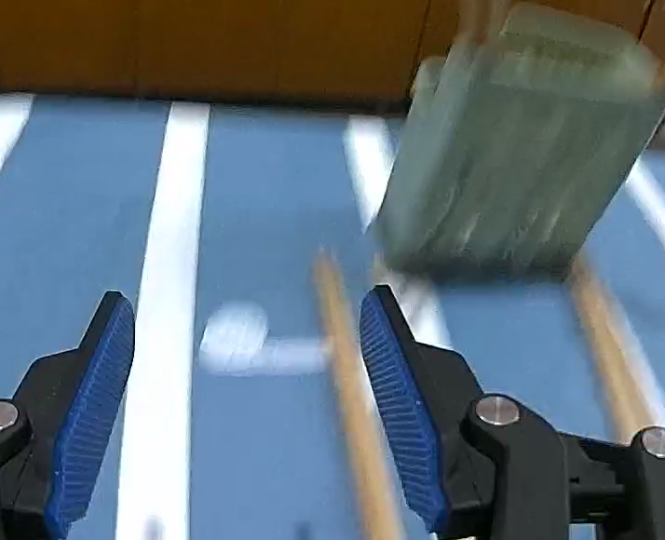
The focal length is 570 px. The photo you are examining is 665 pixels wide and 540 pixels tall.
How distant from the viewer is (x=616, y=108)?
0.823 feet

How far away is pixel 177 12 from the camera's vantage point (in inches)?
49.58

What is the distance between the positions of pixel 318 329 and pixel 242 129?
175mm

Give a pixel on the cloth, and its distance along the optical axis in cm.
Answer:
(534, 360), 31.1 cm

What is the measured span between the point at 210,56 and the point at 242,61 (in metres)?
0.085

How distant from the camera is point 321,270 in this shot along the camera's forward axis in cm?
32.6

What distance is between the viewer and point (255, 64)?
55.90 inches

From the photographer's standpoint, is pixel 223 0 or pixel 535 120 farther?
pixel 223 0

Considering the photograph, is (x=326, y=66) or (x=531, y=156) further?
(x=326, y=66)

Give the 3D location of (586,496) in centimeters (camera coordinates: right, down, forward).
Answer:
(3.8, 3.5, 7.6)

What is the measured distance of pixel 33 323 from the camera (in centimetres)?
25.8

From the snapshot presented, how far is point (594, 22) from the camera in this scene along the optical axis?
1.518 metres

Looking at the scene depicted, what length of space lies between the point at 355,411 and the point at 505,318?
0.117 meters

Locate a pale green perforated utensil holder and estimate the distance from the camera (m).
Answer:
(517,159), 0.269 m

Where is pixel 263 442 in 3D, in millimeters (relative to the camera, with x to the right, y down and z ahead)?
(-29, 78, 248)

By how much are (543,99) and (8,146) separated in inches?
12.87

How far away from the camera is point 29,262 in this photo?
11.06 inches

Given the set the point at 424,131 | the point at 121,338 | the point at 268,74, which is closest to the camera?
the point at 121,338

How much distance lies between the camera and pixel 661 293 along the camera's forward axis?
371 millimetres

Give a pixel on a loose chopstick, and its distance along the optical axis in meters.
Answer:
(368, 484), 0.239 meters
